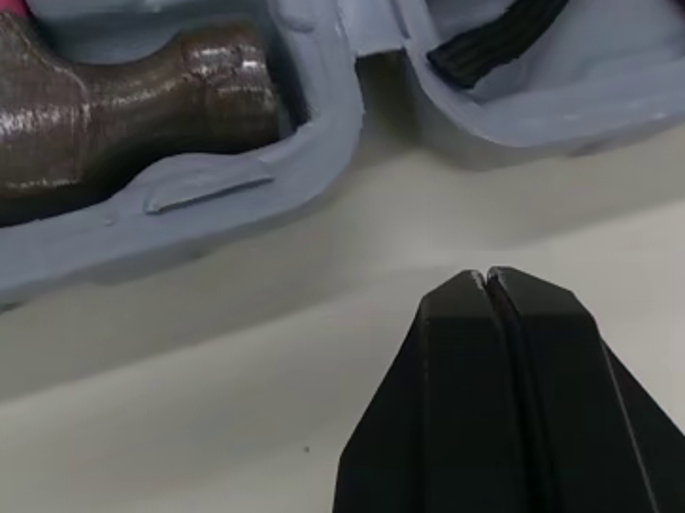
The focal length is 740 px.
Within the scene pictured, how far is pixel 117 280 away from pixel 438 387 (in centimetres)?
5.5

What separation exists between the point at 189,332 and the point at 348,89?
0.135 ft

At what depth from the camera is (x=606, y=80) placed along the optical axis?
0.343 ft

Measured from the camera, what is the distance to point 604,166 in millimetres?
117

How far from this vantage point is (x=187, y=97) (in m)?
0.098

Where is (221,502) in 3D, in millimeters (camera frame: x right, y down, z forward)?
(-16, 33, 104)

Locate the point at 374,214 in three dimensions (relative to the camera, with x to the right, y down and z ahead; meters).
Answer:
(0.005, -0.006, 0.113)

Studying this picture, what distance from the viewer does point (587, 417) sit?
0.064m

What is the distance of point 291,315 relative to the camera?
0.360 feet

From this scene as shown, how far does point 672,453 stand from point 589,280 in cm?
5.4

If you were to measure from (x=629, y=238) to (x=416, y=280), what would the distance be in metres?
0.036

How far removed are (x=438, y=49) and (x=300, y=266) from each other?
1.47 inches

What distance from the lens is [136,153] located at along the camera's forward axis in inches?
3.86

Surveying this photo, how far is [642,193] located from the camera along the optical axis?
11.7 cm

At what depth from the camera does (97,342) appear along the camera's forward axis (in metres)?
0.107

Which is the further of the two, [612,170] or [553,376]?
[612,170]

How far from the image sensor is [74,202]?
0.098m

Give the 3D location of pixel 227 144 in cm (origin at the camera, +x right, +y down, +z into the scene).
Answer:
(-1.5, -1.5, 10.0)

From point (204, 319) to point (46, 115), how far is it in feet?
0.112

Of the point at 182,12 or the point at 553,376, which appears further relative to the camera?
the point at 182,12
